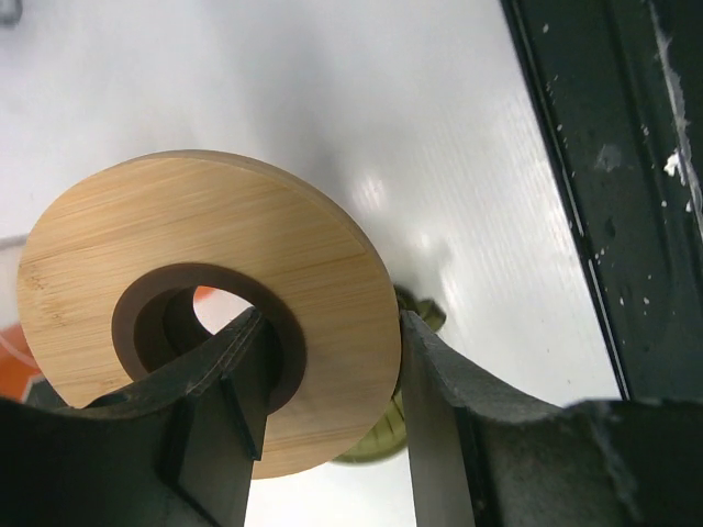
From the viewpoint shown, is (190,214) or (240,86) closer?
(190,214)

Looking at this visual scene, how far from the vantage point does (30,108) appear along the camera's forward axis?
32.6 centimetres

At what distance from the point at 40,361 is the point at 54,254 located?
0.140ft

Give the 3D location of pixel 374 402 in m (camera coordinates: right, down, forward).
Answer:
(0.006, 0.044, 0.142)

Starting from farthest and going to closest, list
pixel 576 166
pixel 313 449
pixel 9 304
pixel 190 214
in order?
pixel 9 304 → pixel 576 166 → pixel 313 449 → pixel 190 214

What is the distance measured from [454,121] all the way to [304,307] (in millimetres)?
197

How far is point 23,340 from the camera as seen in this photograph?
1.092 ft

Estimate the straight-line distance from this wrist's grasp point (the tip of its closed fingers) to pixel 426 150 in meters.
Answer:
0.170

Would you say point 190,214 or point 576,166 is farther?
point 576,166

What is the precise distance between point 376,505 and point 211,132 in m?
0.337

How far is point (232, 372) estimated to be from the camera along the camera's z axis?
89mm

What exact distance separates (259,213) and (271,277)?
0.063ft

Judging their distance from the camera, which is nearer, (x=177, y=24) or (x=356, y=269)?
(x=356, y=269)

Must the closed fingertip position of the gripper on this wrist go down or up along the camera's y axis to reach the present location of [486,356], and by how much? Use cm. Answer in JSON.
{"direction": "down", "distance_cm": 4.9}

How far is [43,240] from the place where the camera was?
0.119 metres

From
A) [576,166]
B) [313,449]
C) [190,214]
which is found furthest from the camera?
[576,166]

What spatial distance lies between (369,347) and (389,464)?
27.0 cm

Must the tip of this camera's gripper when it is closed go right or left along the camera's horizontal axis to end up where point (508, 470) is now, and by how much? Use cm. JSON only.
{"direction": "right", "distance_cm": 2.3}

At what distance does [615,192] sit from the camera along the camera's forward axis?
0.879 ft

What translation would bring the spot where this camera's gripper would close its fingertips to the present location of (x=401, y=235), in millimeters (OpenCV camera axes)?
(36, -39, 153)

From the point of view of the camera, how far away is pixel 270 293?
0.411 feet

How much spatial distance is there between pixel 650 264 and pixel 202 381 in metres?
0.294

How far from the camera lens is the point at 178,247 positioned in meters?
0.119

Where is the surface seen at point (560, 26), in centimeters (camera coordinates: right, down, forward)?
(11.9, -14.0, 24.7)

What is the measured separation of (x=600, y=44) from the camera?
0.807ft

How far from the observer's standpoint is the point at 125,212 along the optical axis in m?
0.115

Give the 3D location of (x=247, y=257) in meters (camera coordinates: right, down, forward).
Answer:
(-0.030, -0.003, 0.120)
